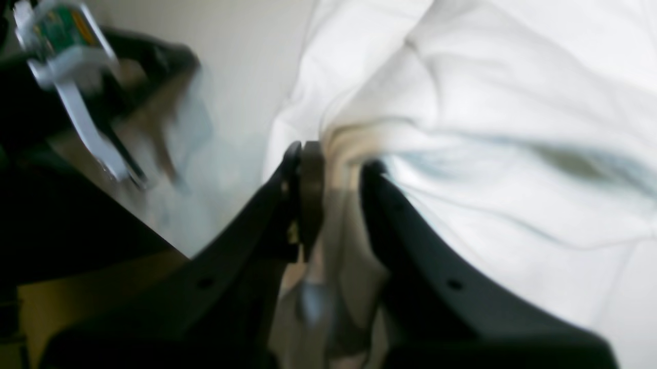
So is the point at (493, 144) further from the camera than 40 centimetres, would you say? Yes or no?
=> no
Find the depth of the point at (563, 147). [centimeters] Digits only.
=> 14.4
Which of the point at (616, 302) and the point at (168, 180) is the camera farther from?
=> point at (168, 180)
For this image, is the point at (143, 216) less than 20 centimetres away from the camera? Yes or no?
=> no
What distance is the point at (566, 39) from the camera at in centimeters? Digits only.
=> 15.2
